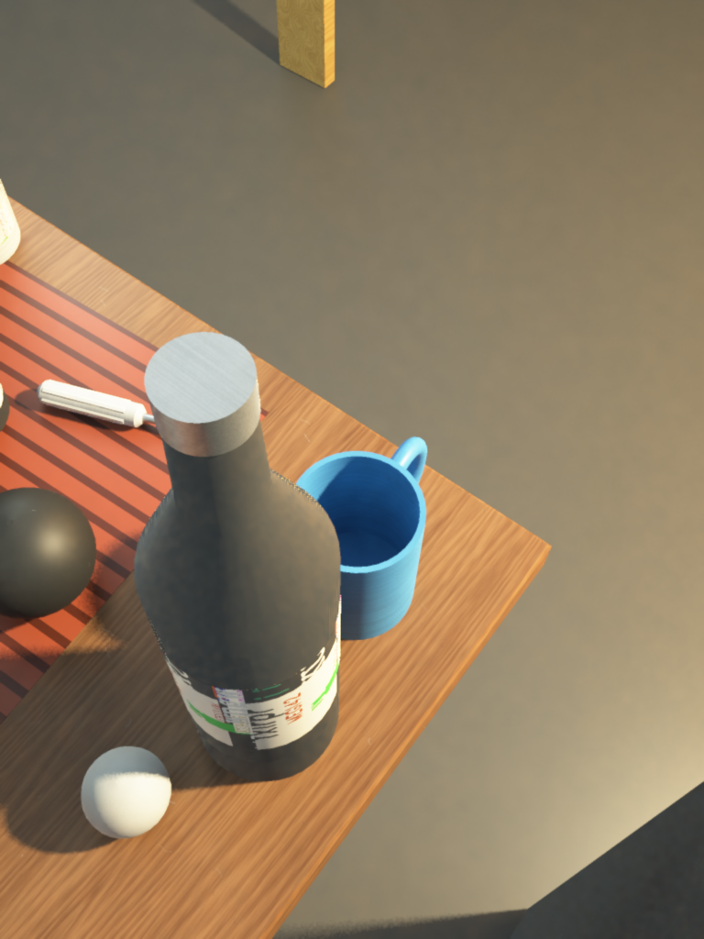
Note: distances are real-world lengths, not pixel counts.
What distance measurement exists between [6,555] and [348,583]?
0.172m

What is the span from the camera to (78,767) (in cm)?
50.8

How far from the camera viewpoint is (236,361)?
26.8cm

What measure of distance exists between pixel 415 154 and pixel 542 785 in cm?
130.3

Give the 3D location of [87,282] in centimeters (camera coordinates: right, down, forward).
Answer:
(-18.0, -12.7, 67.1)

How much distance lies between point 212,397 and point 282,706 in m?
0.184

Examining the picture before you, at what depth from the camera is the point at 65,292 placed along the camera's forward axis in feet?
2.187

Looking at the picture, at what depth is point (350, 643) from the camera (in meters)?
0.544

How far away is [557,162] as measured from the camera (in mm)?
2071

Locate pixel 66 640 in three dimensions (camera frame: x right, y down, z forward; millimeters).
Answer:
(-157, 94, 542)

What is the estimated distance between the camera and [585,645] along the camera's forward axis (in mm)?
1534

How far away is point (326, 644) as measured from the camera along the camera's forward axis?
0.387 metres

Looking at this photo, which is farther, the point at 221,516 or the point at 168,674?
the point at 168,674

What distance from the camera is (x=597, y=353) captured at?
182.0 centimetres

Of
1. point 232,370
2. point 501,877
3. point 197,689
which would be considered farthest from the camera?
point 501,877

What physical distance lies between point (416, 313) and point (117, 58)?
3.193ft

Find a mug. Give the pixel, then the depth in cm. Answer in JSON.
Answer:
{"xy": [373, 531], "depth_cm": 56.8}

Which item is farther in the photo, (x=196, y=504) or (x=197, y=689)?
(x=197, y=689)
